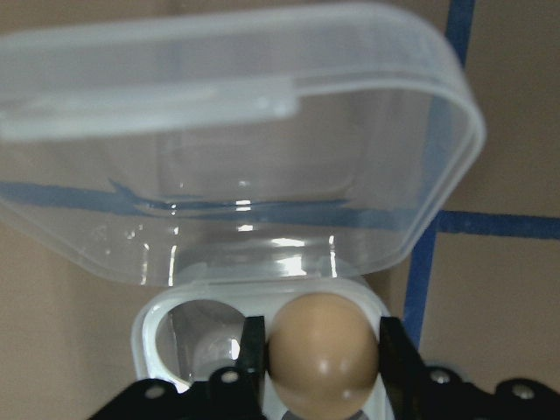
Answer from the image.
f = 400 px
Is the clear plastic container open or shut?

The container is open, with its lid raised.

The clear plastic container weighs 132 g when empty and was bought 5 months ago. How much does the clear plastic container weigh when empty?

It weighs 132 g when empty.

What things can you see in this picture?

I can see a brown egg, a clear plastic container with round slots, black gripper fingers, and a brownish surface with blue lines.

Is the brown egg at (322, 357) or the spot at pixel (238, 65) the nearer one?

the brown egg at (322, 357)

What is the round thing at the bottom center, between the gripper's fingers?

It looks like a brown egg.

